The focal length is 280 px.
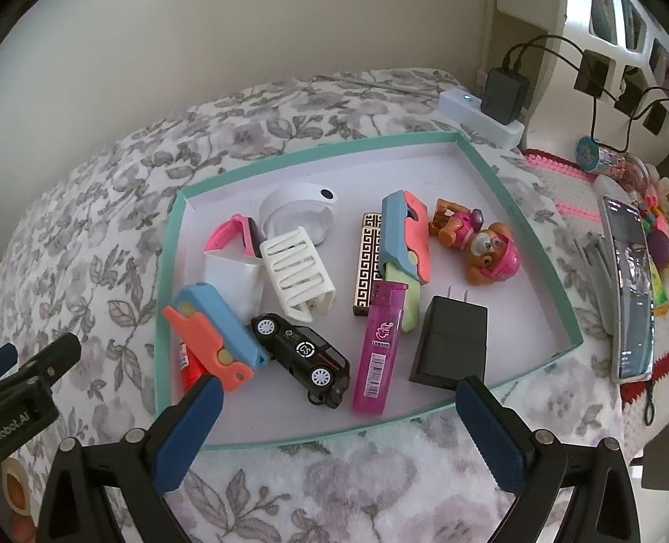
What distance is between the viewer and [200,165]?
0.312m

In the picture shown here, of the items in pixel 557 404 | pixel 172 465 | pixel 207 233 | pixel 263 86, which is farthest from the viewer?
pixel 263 86

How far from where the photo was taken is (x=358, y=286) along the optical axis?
0.185 m

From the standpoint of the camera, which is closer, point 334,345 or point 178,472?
point 178,472

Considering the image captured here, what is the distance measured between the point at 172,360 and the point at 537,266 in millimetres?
288

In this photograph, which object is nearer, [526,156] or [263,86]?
[526,156]

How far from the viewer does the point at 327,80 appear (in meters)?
0.398

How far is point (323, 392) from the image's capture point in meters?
0.141

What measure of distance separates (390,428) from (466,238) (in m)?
0.139

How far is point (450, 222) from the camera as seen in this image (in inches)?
7.34

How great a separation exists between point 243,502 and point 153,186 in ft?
1.224

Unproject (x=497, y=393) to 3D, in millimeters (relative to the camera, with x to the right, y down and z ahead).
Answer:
(110, 80, 153)

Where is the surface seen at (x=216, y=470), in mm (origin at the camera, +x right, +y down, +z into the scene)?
(-83, 135, 145)

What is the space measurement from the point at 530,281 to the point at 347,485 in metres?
0.204

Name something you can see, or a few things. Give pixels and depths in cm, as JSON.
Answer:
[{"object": "black toy car", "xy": [303, 358], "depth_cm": 14.9}, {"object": "floral fleece blanket", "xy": [104, 228], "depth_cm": 29.1}, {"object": "black wall charger plug", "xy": [451, 340], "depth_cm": 14.6}, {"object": "shallow mint-green cardboard tray", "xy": [168, 292], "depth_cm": 19.7}, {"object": "pink wristband", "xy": [230, 235], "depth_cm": 23.2}, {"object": "round white gadget", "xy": [300, 208], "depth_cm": 19.6}]

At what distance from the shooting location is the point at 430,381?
0.487 feet

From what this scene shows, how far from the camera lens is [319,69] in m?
0.422

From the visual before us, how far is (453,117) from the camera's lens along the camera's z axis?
30.8 centimetres
